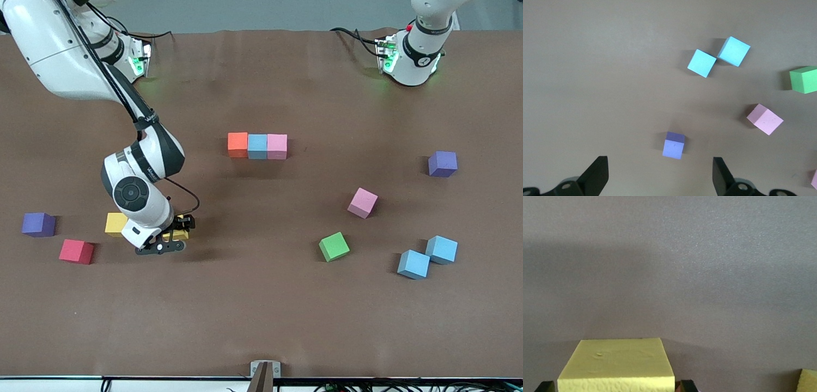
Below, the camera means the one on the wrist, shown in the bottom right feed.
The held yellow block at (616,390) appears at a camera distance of 5.1 inches.
